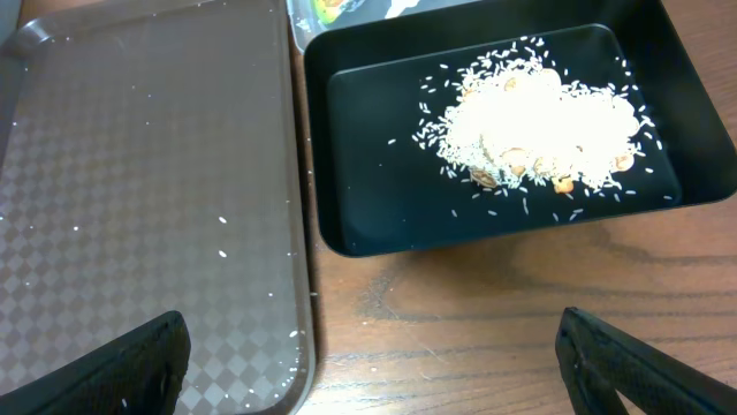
Operator: Where does the black tray @ [389, 202] sit, left or right, with respect to the gripper?
Robot: right
Operator: Measured only along the gripper's pointing direction, how far away from the fingertips is the black tray @ [389, 202]?
Robot: 19.6 cm
